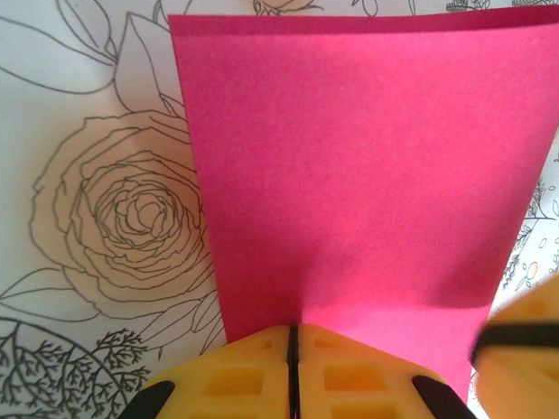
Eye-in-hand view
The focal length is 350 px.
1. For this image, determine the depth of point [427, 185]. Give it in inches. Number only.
3.3
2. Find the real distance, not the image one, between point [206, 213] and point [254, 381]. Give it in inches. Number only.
1.4
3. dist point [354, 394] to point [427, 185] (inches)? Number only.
2.0
